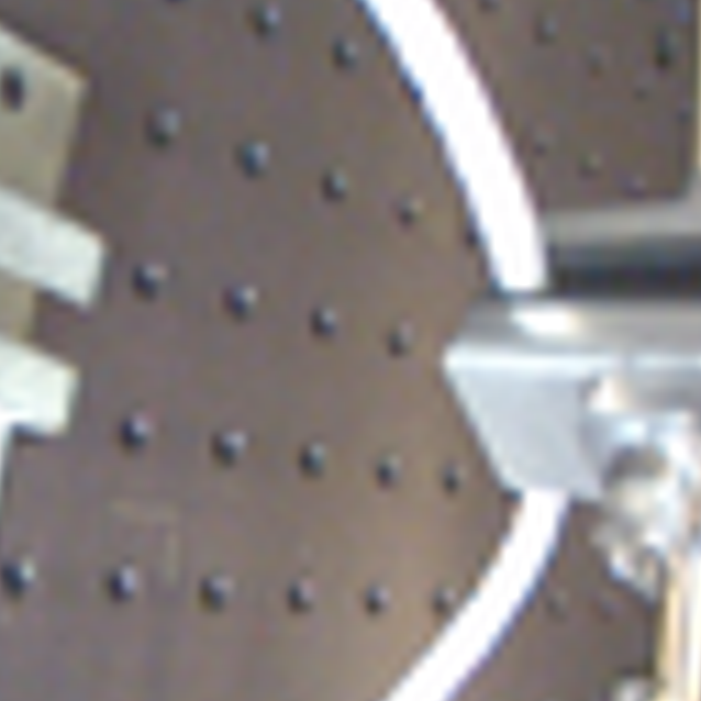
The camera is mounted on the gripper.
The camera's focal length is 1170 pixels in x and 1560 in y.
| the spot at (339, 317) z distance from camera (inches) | 11.2 |
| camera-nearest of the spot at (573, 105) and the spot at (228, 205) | spot at (228, 205) |
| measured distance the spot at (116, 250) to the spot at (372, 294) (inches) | 2.9 |
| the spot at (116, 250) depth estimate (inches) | 9.6 |
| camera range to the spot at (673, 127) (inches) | 15.0 |
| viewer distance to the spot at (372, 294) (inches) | 11.5 |
